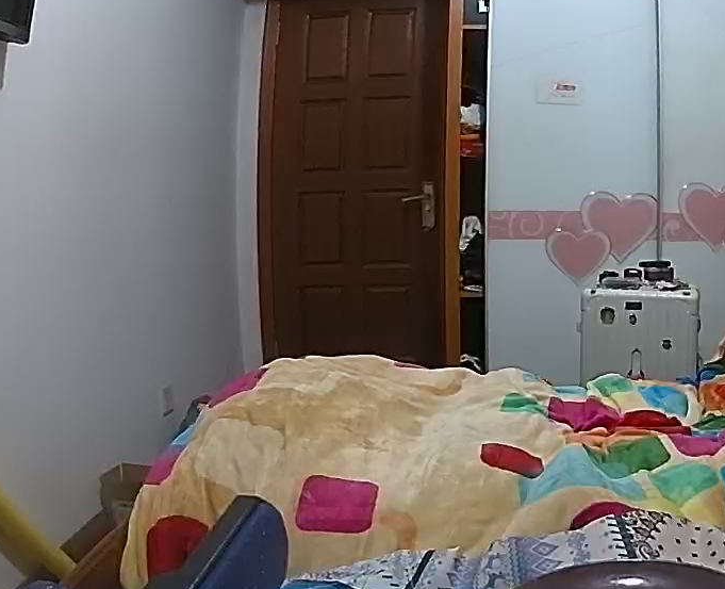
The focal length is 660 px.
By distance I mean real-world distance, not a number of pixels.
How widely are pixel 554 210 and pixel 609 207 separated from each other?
0.193 metres

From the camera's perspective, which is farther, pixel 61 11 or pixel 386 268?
pixel 386 268

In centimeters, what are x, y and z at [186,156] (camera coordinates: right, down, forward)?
(-69.1, -51.3, 240.9)

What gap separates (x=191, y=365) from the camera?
2.455 m

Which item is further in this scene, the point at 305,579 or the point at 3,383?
the point at 3,383

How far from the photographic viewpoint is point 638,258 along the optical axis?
2104 mm

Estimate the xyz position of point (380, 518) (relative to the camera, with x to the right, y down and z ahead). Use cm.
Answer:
(1.1, 24.0, 68.4)

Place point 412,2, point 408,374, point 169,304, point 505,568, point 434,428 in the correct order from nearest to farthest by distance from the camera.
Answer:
1. point 505,568
2. point 434,428
3. point 408,374
4. point 169,304
5. point 412,2

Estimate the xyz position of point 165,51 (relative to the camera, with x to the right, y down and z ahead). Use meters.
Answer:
(-0.743, -0.834, 2.148)

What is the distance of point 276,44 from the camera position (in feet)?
9.433

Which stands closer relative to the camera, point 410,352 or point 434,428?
point 434,428

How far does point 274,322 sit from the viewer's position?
9.826 ft

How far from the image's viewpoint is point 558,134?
7.015ft

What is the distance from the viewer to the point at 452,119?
2.167 metres

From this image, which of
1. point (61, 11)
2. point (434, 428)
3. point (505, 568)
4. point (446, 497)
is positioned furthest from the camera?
point (61, 11)

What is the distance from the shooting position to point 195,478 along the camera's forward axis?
79.5 cm

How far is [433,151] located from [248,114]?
87.9 centimetres

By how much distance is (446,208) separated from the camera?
219.1 centimetres

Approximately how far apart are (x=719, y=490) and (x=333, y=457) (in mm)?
465

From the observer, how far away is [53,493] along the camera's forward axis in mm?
1503

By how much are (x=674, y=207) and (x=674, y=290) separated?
1.468 ft

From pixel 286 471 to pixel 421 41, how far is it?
238.7 centimetres

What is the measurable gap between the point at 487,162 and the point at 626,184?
0.491 metres
